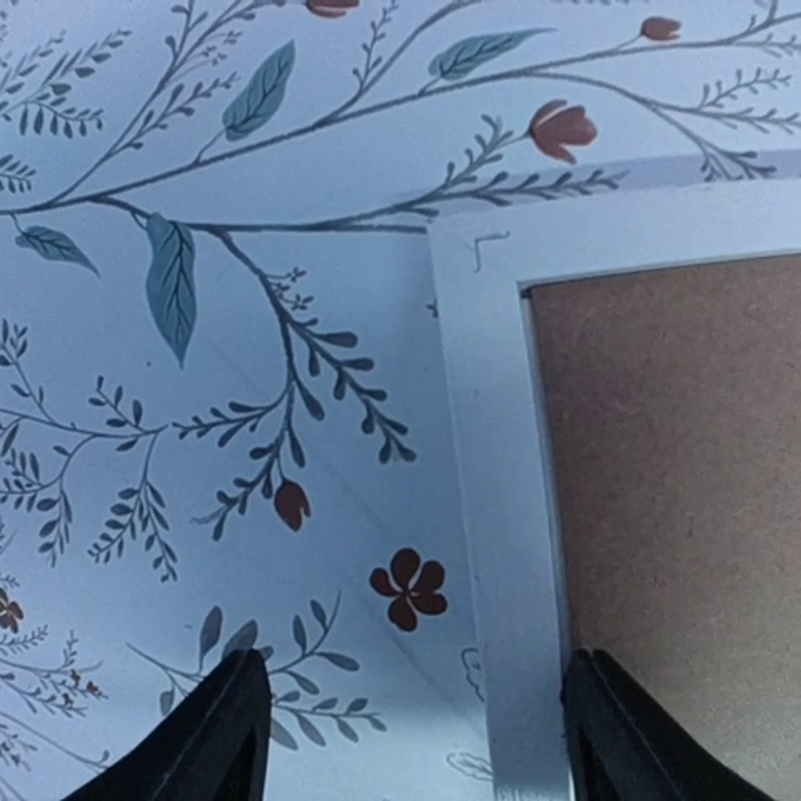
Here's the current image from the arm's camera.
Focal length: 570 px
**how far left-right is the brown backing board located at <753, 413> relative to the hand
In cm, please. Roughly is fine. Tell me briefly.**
Just about 6 cm right.

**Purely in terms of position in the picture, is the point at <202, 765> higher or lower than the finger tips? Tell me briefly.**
The point at <202, 765> is lower in the picture.

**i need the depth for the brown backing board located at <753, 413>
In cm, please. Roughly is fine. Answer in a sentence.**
The brown backing board located at <753, 413> sits about 10 cm away.

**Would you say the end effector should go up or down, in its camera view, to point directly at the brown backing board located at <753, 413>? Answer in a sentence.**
Shift up, then it points at the brown backing board located at <753, 413>.

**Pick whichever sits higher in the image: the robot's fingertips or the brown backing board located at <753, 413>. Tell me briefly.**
In the image, the brown backing board located at <753, 413> appears higher than the robot's fingertips.

